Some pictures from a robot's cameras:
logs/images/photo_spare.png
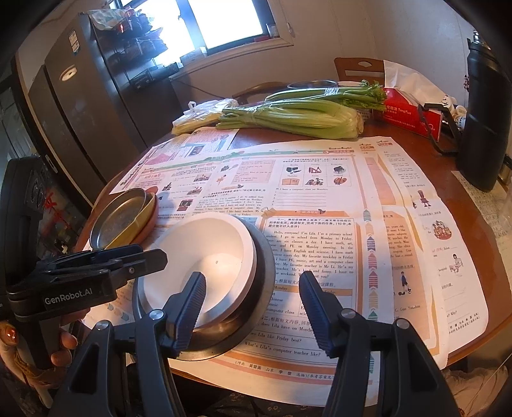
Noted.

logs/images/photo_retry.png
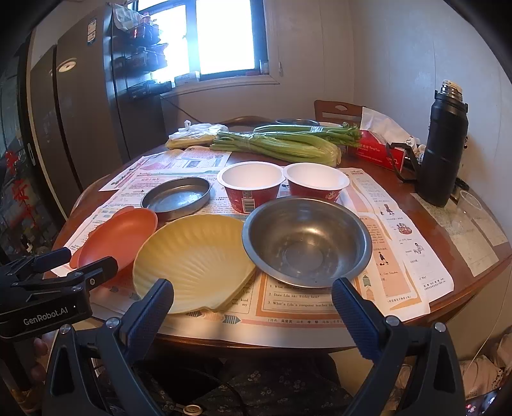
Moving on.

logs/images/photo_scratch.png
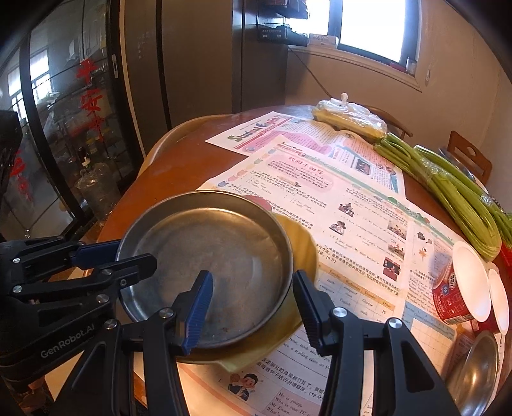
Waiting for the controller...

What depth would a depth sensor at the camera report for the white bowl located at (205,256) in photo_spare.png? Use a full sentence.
The distance between the camera and the white bowl located at (205,256) in photo_spare.png comes out to 19.7 cm.
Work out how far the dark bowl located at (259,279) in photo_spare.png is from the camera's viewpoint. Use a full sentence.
The camera sees the dark bowl located at (259,279) in photo_spare.png at a depth of 13.8 cm.
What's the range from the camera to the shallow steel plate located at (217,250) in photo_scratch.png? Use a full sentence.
The shallow steel plate located at (217,250) in photo_scratch.png has a depth from the camera of 16.1 cm.
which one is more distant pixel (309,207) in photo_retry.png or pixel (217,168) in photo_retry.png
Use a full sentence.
Between pixel (309,207) in photo_retry.png and pixel (217,168) in photo_retry.png, the more distant from the lens is pixel (217,168) in photo_retry.png.
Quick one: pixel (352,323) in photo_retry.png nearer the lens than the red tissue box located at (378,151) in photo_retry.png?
yep
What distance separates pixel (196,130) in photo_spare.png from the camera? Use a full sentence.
In camera coordinates, pixel (196,130) in photo_spare.png has a depth of 55.8 cm.
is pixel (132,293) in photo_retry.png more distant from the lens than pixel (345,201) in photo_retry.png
nope
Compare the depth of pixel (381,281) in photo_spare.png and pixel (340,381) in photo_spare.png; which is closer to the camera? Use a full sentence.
Looking at pixel (381,281) in photo_spare.png and pixel (340,381) in photo_spare.png, what sits nearer the lens is pixel (340,381) in photo_spare.png.
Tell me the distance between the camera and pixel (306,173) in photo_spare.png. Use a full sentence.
From the lens, pixel (306,173) in photo_spare.png is about 28.1 cm away.
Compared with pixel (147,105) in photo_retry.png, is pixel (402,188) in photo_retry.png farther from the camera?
nope
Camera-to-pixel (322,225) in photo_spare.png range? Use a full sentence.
The camera is separated from pixel (322,225) in photo_spare.png by 20.9 cm.
